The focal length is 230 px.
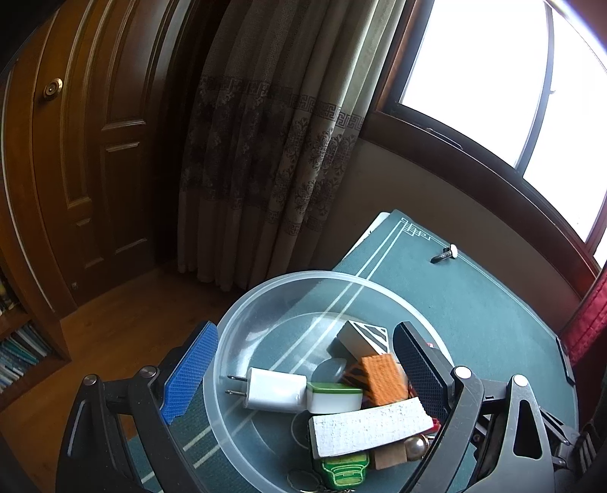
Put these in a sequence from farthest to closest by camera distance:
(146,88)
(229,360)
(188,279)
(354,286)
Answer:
(188,279), (146,88), (354,286), (229,360)

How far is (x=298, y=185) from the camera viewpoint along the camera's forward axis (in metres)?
0.716

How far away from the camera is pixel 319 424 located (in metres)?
0.118

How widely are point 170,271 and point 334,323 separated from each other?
1105 millimetres

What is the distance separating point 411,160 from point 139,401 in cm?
78.7

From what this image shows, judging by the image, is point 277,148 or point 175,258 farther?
point 175,258

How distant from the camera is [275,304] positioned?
21.5 cm

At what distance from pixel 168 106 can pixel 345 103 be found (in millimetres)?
662

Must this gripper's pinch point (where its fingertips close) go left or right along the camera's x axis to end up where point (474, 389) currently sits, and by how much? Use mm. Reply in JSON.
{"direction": "right", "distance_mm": 60}

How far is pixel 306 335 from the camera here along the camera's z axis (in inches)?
8.39

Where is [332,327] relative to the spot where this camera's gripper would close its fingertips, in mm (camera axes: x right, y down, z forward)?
(29, 38, 98)

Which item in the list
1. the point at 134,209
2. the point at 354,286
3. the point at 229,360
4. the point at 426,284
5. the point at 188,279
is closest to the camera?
the point at 229,360

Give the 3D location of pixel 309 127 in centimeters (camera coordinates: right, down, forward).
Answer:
(1.9, -38.7, 62.6)

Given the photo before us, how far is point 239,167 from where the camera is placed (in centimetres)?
71.3

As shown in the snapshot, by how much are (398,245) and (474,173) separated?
428mm

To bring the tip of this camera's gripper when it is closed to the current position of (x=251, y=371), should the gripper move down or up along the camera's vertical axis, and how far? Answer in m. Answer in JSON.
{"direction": "down", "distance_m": 0.047}

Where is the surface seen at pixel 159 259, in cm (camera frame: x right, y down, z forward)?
(-74.5, 1.7, 104.1)

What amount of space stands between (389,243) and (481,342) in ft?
0.794

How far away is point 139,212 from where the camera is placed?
0.812 metres

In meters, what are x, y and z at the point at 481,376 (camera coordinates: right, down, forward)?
(0.238, 0.161, 0.211)

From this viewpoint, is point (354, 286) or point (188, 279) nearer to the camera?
point (354, 286)

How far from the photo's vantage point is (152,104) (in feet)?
1.927

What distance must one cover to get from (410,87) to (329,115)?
0.376 metres

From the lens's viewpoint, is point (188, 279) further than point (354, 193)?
Yes

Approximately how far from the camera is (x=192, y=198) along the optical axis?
82.0 cm

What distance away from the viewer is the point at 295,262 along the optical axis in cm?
94.1

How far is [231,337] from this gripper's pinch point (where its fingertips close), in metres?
0.067
